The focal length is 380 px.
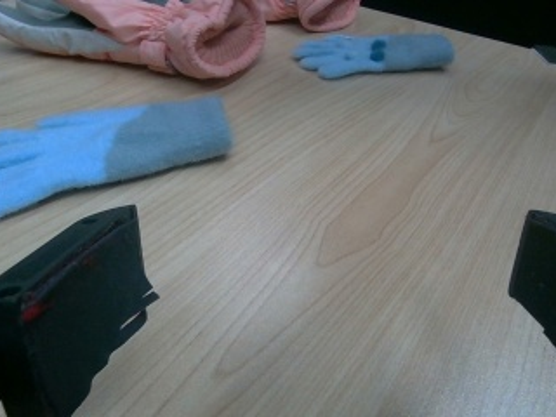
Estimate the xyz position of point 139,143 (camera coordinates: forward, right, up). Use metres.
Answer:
(0.201, -0.072, 0.034)

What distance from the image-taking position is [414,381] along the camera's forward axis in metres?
0.12

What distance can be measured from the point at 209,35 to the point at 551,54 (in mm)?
335

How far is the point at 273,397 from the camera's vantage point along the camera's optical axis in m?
0.12

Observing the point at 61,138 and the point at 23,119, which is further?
the point at 23,119

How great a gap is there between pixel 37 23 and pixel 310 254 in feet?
0.95

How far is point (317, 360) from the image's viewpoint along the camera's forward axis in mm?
128

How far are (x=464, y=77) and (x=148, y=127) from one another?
0.854ft

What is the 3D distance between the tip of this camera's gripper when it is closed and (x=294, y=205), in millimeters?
74

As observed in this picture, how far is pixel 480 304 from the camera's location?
5.74 inches

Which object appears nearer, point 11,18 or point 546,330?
point 546,330

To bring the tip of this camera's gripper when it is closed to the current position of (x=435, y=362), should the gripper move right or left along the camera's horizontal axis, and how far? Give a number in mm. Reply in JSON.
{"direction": "right", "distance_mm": 41}

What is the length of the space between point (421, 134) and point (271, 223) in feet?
0.42

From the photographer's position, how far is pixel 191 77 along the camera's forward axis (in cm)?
28.9

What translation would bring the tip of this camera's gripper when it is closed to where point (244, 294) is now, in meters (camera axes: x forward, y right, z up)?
(0.034, -0.027, -0.026)

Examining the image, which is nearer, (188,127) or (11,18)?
(188,127)

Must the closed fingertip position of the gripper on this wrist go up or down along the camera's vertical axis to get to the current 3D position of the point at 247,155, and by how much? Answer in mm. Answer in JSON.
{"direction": "up", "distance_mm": 38}

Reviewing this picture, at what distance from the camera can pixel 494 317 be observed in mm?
142

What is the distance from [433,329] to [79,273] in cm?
12.0

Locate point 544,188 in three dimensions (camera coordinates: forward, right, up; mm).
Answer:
(202, 148, 11)

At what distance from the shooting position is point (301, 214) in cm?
18.1

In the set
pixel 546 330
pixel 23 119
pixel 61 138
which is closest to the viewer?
pixel 546 330

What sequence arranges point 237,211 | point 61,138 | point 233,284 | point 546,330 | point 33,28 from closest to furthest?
point 546,330
point 233,284
point 237,211
point 61,138
point 33,28

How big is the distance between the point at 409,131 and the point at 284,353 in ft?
0.56

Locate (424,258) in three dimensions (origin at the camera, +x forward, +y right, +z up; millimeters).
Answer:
(163, 64, -22)

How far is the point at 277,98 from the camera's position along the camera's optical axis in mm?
270

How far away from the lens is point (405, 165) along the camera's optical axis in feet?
0.70
